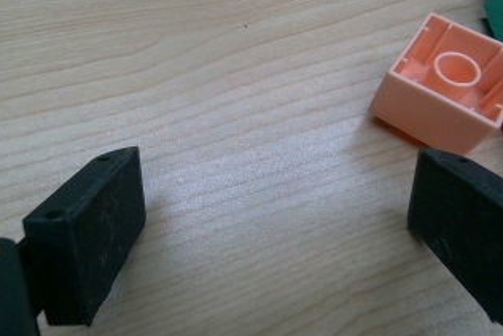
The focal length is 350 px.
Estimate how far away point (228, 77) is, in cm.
12.8
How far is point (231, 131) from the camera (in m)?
0.117
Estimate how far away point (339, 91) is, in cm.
12.5
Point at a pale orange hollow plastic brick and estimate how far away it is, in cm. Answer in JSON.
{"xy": [443, 96], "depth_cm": 9.3}
